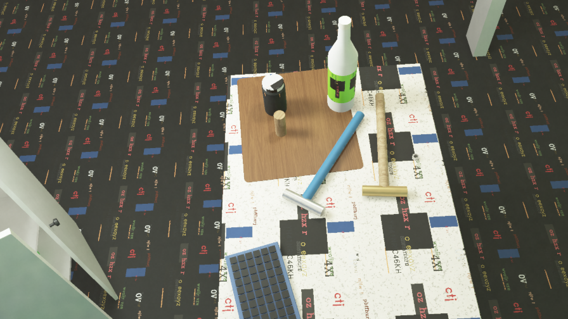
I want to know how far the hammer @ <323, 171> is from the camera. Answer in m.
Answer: 1.33 m
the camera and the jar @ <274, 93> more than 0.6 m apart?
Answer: yes
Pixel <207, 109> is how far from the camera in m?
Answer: 2.69 m
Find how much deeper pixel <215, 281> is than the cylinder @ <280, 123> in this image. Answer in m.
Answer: 0.80 m
